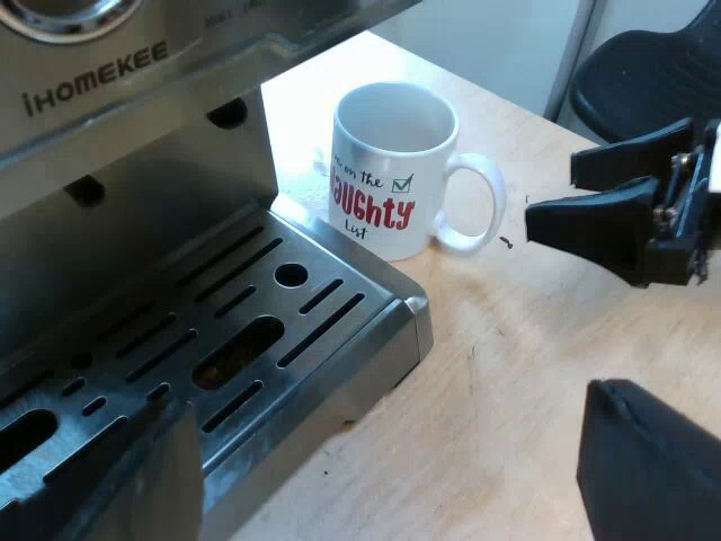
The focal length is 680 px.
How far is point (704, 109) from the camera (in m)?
0.978
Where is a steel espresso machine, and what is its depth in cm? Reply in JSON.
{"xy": [113, 123], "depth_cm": 17.0}
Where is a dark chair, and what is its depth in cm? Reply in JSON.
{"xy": [652, 68], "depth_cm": 104.6}
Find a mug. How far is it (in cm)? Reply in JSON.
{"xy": [389, 169], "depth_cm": 41.2}
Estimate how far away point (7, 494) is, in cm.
28.5
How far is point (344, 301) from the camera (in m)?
0.370
